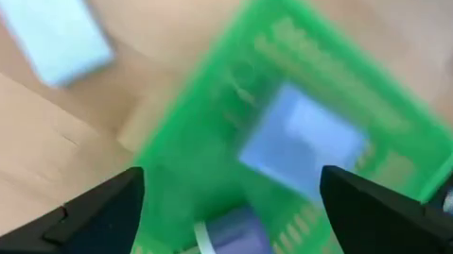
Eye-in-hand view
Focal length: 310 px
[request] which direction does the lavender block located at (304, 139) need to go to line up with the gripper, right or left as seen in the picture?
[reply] Left
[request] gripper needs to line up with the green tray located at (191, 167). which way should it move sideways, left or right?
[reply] Left
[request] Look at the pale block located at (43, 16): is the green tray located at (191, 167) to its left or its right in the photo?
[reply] Right
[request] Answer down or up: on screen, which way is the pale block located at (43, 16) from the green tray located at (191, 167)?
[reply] Up
